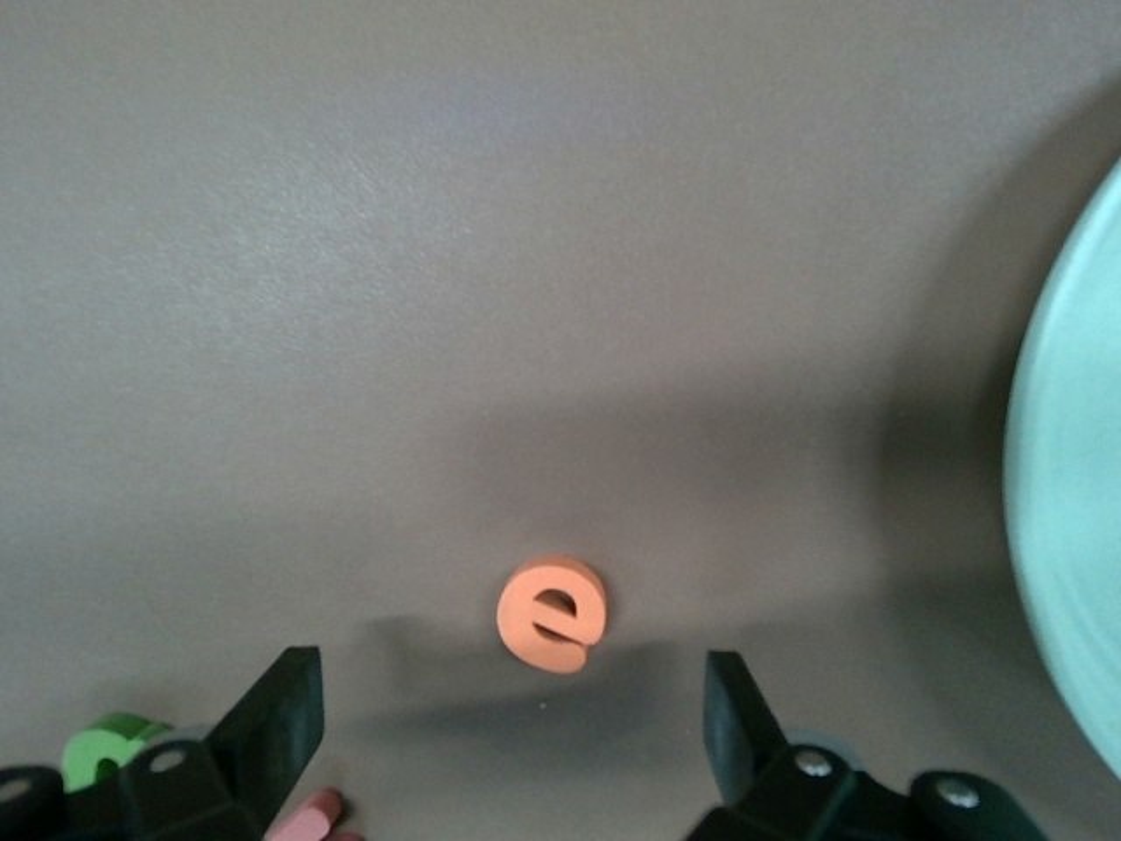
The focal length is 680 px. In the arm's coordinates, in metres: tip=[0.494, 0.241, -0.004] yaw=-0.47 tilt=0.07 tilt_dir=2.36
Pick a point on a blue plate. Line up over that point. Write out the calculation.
Blue plate: at (1064, 416)
Going straight down, the gripper lands at: (521, 666)
Gap right in the image ≈ 0.114 m
Gap up in the image ≈ 0.062 m
Image right, in the arm's axes = (cos(yaw), sin(yaw)) = (cos(-0.47), sin(-0.47)) = (0.892, -0.453)
Image up, in the arm's axes = (-sin(yaw), cos(yaw)) = (0.453, 0.892)
Move = gap right × image right + gap up × image up = 0.114 × (0.892, -0.453) + 0.062 × (0.453, 0.892) = (0.130, 0.004) m
New position = tip + move = (0.494, 0.241) + (0.130, 0.004) = (0.624, 0.245) m
Distance to move = √(0.130² + 0.004²) = 0.130 m
Lined up before moving (within 0.02 m)? 0.130 ≥ 0.02, so no
